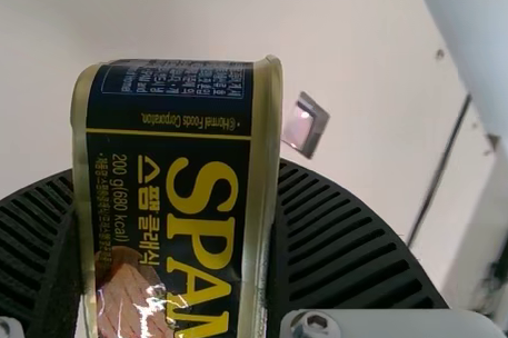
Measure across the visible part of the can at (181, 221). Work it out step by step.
Physical size ≈ 4.6 cm
Opposite edges: (78, 217), (270, 225)
Apparent size = √((270 − 78)² + (225 − 217)²) = 192 px
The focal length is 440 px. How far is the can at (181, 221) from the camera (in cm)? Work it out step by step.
Depth = focal length × physical size / apparent size = 440 × 4.6 / 192 = 10.5 cm
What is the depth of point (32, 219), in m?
0.103
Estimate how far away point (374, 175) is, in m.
0.559
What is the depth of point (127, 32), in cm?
27.7
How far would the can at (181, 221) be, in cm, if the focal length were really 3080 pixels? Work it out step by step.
Depth = focal length × physical size / apparent size = 3080 × 4.6 / 192 = 73.8 cm
